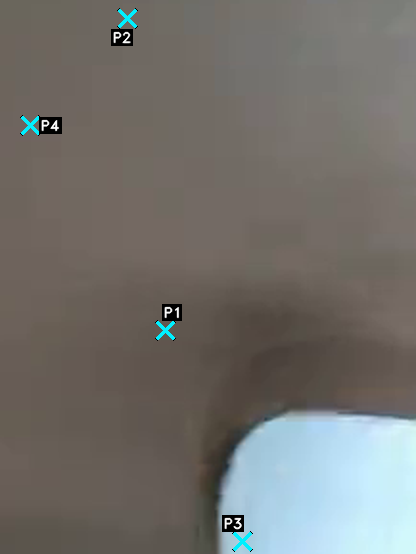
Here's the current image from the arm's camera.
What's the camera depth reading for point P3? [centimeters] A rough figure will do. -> Its depth is about 18 centimeters.
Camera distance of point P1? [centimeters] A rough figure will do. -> 20 centimeters or so.
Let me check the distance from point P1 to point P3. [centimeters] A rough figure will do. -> They're about 6 centimeters apart.
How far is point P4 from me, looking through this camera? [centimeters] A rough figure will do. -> Looks like 20 centimeters.
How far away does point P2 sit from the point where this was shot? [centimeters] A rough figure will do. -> About 20 centimeters.
